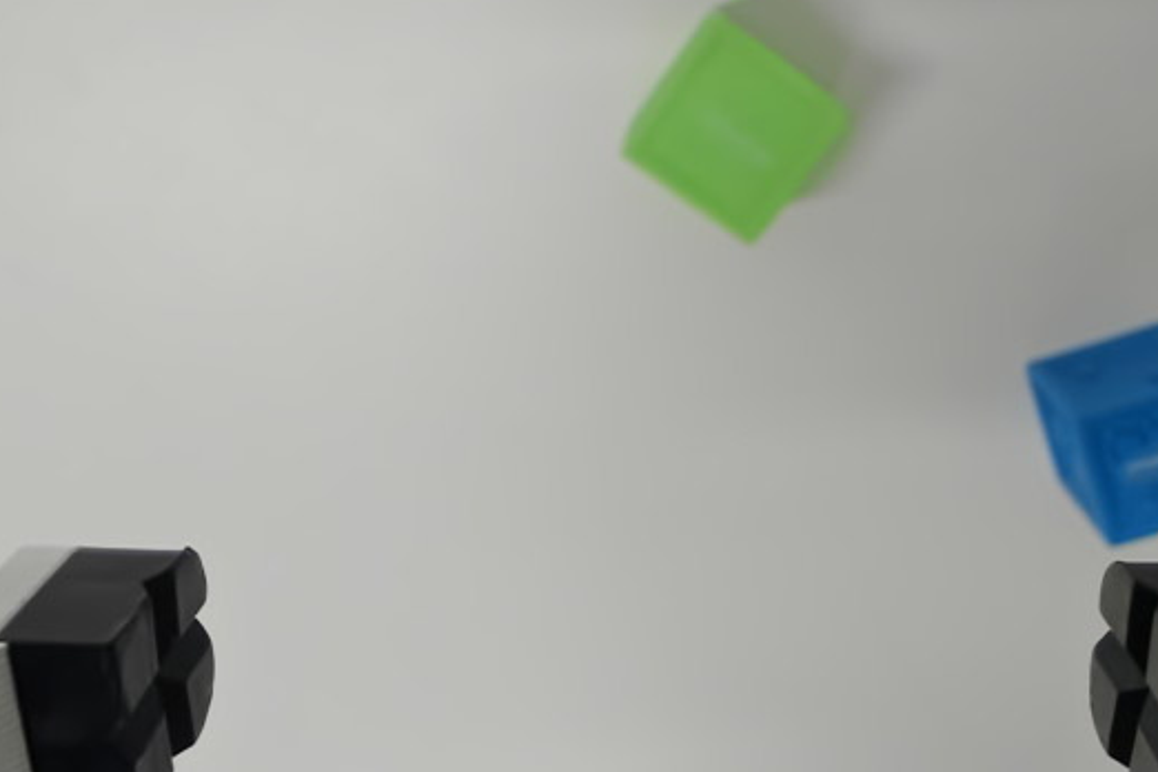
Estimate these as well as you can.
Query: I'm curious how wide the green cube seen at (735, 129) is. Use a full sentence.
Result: To grasp the green cube seen at (735, 129), the gripper must open about 55 millimetres.
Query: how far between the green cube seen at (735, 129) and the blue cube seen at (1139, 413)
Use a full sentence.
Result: A string stretched from the green cube seen at (735, 129) to the blue cube seen at (1139, 413) would measure 168 millimetres.
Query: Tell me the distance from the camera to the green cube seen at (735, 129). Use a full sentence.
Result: The distance between the lens and the green cube seen at (735, 129) is 358 millimetres.
